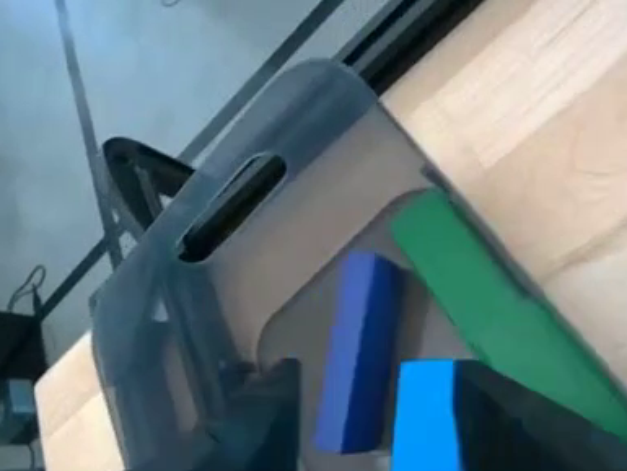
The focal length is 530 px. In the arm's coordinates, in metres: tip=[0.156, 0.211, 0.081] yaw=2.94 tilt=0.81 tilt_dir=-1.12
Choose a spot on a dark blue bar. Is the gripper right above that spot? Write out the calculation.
Dark blue bar: at (355, 351)
Going straight down, the gripper lands at: (503, 410)
Error right in the image ≈ -0.045 m
Error up in the image ≈ 0.022 m
Image right, in the arm's axes = (cos(yaw), sin(yaw)) = (cos(2.94), sin(2.94)) = (-0.980, 0.200)
Image up, in the arm's axes = (-sin(yaw), cos(yaw)) = (-0.200, -0.980)
Move = error right × image right + error up × image up = -0.045 × (-0.980, 0.200) + 0.022 × (-0.200, -0.980) = (0.040, -0.031) m
Target = tip + move = (0.156, 0.211) + (0.040, -0.031) = (0.196, 0.180) m
Length of the move = √(0.040² + (-0.031)²) = 0.051 m
Lined up (within 0.02 m)? 0.051 ≥ 0.02, so no
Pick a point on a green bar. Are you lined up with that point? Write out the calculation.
Green bar: at (502, 326)
Going straight down, the gripper lands at: (503, 410)
Error right in the image ≈ 0.009 m
Error up in the image ≈ 0.024 m
Image right, in the arm's axes = (cos(yaw), sin(yaw)) = (cos(2.94), sin(2.94)) = (-0.980, 0.200)
Image up, in the arm's axes = (-sin(yaw), cos(yaw)) = (-0.200, -0.980)
Move = error right × image right + error up × image up = 0.009 × (-0.980, 0.200) + 0.024 × (-0.200, -0.980) = (-0.014, -0.022) m
Target = tip + move = (0.156, 0.211) + (-0.014, -0.022) = (0.142, 0.189) m
Length of the move = √((-0.014)² + (-0.022)²) = 0.026 m
Lined up (within 0.02 m)? 0.026 ≥ 0.02, so no
